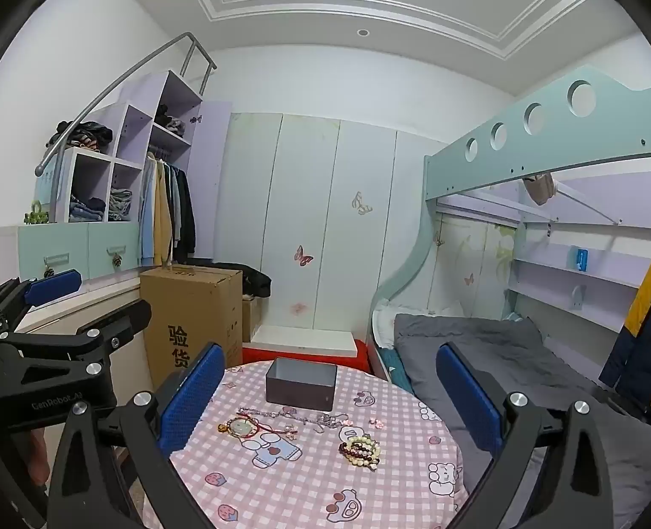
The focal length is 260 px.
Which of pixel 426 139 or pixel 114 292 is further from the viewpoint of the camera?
pixel 426 139

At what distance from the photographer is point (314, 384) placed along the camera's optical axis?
1.574 feet

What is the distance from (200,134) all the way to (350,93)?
109.1 centimetres

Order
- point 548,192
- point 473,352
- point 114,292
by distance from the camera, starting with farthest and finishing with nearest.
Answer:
point 473,352
point 114,292
point 548,192

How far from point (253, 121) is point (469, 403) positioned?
192.5cm

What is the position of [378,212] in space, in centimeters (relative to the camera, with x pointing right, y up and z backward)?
(34.7, 34.4, -169.0)

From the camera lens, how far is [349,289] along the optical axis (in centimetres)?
175.5

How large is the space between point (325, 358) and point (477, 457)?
102.9 centimetres

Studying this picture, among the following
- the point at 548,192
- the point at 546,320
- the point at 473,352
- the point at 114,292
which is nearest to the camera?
the point at 548,192

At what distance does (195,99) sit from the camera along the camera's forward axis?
1417mm

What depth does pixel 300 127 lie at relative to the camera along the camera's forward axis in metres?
1.608

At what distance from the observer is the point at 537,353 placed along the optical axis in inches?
43.40

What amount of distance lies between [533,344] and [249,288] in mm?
1813

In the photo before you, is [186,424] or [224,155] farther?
[224,155]

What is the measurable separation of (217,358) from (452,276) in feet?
6.251

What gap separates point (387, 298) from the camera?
173.1 cm

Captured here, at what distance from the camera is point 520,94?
5.063ft

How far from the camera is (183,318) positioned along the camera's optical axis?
1016 mm

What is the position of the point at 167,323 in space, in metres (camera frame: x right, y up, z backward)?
(-0.725, -0.265, -1.022)

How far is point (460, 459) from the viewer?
1.096 feet

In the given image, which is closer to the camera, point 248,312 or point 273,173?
point 248,312

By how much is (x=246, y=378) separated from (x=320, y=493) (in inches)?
14.00

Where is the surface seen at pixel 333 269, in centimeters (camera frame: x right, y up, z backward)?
(5.3, -3.2, -173.6)
